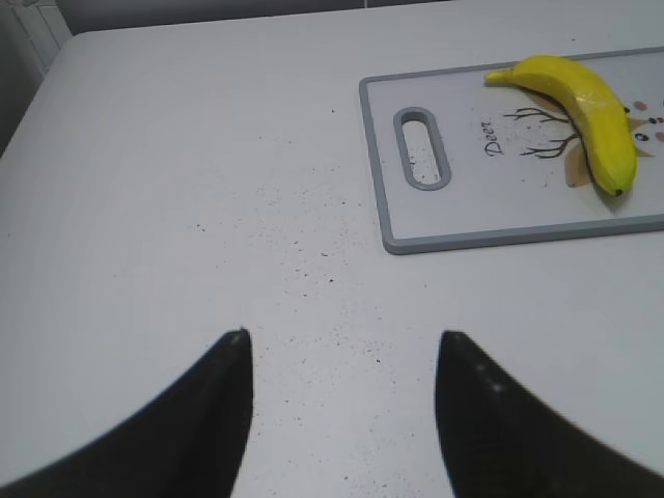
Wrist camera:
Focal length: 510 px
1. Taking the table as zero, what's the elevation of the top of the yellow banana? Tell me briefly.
Its top is 39 mm up.
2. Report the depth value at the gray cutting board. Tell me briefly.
That's 443 mm.
